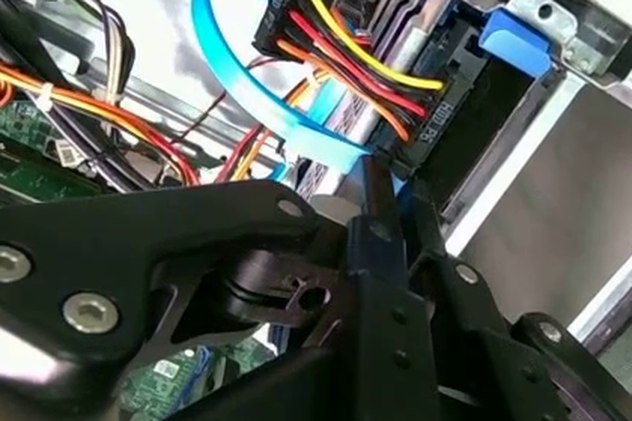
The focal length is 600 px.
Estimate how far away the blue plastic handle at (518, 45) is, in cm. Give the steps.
Real span ≈ 1.8 cm
Edges: (485, 23), (551, 67)
Apparent span = sqrt((551 - 485)^2 + (67 - 23)^2) = 79 px
Depth = focal length * real span / apparent span = 600 * 1.8 / 79 = 13.7 cm
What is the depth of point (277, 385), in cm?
8.0
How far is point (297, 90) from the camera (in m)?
0.236
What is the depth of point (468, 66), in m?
0.145
